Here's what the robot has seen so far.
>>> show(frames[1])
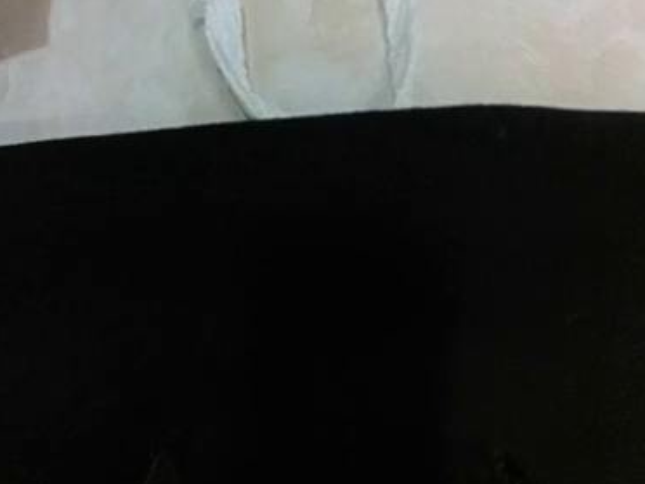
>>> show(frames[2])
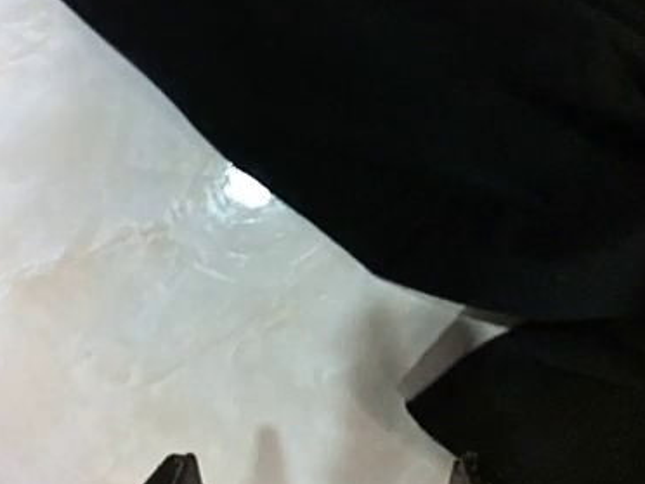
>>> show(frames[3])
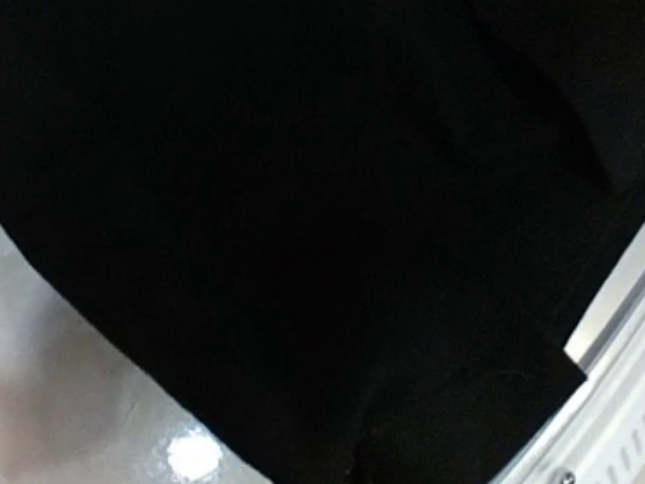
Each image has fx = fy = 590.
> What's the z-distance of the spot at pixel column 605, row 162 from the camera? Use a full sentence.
The spot at pixel column 605, row 162 is at a depth of 208 mm.
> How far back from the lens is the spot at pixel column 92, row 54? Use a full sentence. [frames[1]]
The z-distance from the camera to the spot at pixel column 92, row 54 is 126 mm.
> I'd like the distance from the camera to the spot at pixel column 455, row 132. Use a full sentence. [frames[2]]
The depth at the spot at pixel column 455, row 132 is 155 mm.
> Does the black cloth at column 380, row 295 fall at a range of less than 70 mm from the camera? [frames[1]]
no
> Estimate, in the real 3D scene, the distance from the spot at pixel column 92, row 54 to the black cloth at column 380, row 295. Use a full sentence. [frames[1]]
As the crow flies, the spot at pixel column 92, row 54 to the black cloth at column 380, row 295 is 85 mm.
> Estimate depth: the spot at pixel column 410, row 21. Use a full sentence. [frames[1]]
Judging by eye, the spot at pixel column 410, row 21 is 118 mm from the camera.
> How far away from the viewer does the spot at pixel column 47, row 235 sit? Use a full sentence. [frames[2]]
The camera is separated from the spot at pixel column 47, row 235 by 160 mm.
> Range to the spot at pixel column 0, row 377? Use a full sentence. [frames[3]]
The distance between the lens and the spot at pixel column 0, row 377 is 129 mm.
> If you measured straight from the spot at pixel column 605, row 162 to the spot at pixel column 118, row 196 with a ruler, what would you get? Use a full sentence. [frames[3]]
The vector from the spot at pixel column 605, row 162 to the spot at pixel column 118, row 196 has a length of 175 mm.
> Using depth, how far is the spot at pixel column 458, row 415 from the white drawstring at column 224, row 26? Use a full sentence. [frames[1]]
The 3D distance between the spot at pixel column 458, row 415 and the white drawstring at column 224, row 26 comes to 95 mm.
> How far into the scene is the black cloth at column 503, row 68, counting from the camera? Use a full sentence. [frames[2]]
The black cloth at column 503, row 68 lies at roughly 155 mm from the camera.
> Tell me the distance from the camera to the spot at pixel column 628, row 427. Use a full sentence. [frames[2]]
The distance from the camera to the spot at pixel column 628, row 427 comes out to 152 mm.
